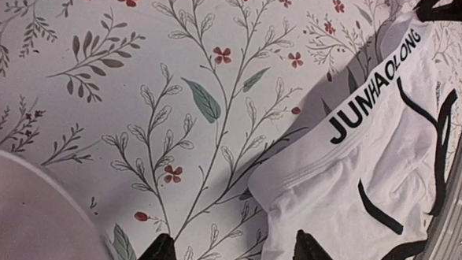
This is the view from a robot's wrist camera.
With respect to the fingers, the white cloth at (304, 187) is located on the right.
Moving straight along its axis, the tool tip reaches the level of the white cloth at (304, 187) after 0.06 meters.
